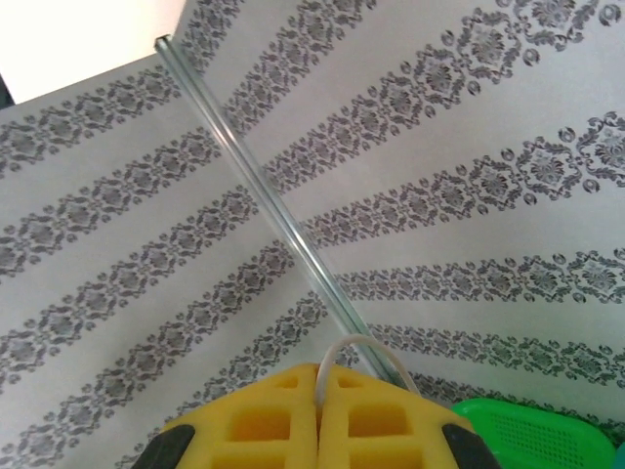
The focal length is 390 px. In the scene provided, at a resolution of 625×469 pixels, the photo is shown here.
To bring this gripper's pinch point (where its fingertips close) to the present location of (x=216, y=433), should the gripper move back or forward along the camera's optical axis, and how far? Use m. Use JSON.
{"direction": "back", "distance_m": 0.031}

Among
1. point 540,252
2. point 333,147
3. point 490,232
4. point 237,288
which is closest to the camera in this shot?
point 540,252

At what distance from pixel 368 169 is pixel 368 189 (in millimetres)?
36

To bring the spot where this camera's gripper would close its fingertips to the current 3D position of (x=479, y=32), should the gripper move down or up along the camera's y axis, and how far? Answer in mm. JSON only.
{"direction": "up", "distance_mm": 228}

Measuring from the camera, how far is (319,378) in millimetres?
81

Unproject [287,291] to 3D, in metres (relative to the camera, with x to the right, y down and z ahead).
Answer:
(-0.052, 0.111, 0.804)

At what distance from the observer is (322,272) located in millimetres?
823

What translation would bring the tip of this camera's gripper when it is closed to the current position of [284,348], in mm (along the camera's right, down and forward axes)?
(-58, 190, 696)

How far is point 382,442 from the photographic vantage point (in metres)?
0.06

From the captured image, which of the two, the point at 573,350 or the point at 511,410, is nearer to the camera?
the point at 573,350

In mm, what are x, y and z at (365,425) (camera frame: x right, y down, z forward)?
(10, 35, 72)

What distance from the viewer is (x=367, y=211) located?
62.3cm

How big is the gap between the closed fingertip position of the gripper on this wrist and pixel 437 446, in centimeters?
4.0

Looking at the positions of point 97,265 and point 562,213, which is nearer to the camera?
point 562,213

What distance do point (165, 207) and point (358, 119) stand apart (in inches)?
15.41

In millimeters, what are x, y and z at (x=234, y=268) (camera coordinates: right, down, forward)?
(-153, 58, 755)

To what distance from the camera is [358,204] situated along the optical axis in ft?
2.06

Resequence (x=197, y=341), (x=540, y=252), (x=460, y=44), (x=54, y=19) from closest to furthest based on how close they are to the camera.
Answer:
1. (x=460, y=44)
2. (x=540, y=252)
3. (x=197, y=341)
4. (x=54, y=19)

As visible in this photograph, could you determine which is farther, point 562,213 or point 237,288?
point 237,288

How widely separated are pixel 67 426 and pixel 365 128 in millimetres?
641

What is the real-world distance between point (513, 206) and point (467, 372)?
0.38 m

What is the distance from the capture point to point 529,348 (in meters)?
0.54

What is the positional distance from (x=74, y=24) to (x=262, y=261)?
2147 millimetres

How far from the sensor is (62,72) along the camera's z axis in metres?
2.59

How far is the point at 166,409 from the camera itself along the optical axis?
2.192ft

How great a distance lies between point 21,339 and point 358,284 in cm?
57.2

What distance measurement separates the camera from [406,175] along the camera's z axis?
1.704 ft
